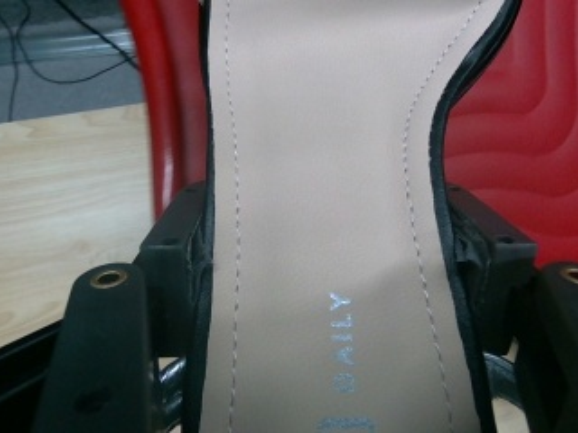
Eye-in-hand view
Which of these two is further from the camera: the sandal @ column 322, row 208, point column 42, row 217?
point column 42, row 217
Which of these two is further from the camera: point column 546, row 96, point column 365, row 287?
point column 546, row 96
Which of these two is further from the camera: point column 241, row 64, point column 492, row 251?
point column 241, row 64
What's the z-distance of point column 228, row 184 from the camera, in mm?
88mm
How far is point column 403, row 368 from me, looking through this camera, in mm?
72mm
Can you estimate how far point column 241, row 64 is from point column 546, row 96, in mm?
173mm
